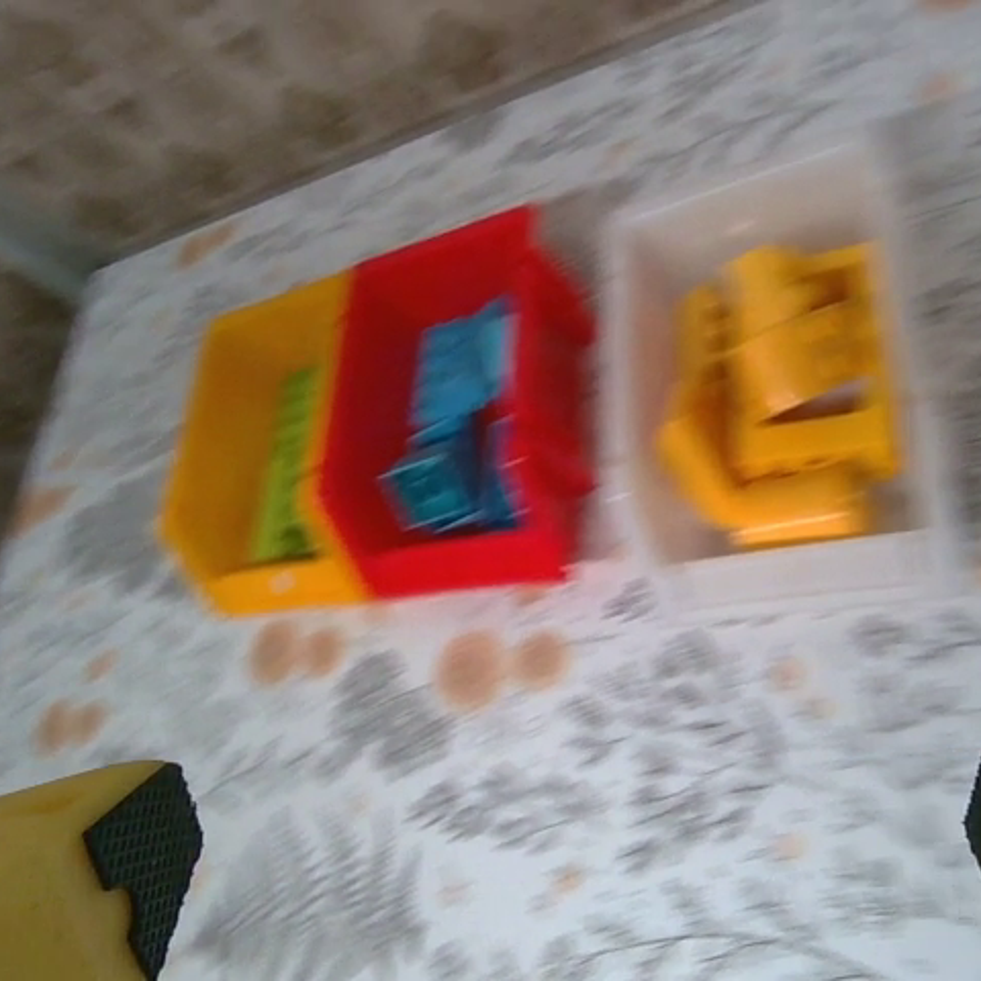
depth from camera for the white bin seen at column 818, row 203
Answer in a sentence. The white bin seen at column 818, row 203 appears at a camera distance of 13.3 inches.
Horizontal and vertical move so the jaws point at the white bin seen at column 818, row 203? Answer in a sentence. The sideways and vertical offset from the gripper's axis to the white bin seen at column 818, row 203 is 4.2 inches right and 1.5 inches up.
